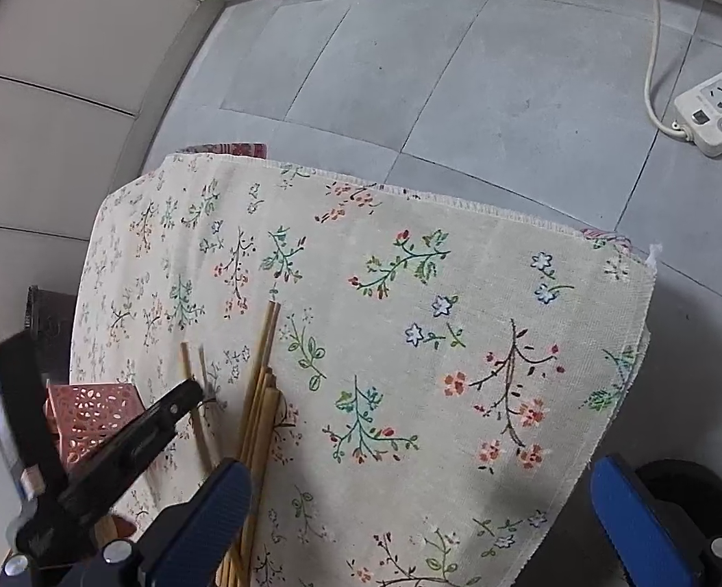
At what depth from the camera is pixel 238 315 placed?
0.280 metres

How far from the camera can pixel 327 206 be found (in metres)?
0.240

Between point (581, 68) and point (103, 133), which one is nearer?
point (581, 68)

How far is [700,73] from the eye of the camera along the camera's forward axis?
12.37 inches

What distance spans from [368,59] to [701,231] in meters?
0.554

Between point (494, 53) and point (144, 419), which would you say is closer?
point (144, 419)

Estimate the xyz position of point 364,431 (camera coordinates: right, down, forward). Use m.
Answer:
(0.001, 0.068, 0.201)

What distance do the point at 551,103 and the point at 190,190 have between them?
400 millimetres

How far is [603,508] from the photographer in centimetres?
8.4

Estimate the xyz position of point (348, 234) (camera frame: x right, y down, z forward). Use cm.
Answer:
(-0.7, -3.1, 22.4)

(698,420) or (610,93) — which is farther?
(610,93)

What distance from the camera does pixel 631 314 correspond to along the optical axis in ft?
0.456

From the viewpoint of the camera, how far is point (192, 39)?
108.6cm

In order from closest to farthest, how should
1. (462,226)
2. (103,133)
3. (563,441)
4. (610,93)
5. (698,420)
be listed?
(563,441) → (462,226) → (698,420) → (610,93) → (103,133)

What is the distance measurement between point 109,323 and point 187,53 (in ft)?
3.501

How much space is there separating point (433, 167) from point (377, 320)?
14.48 inches

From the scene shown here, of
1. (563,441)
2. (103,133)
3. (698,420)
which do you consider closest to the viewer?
(563,441)

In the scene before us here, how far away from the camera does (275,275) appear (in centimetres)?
25.7

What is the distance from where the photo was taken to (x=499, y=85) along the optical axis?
18.65 inches

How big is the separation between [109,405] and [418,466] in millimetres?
326

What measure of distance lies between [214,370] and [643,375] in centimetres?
38.2

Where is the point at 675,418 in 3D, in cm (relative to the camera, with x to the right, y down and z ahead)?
(29.7, 11.3, 30.6)

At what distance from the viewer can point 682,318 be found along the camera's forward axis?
317mm
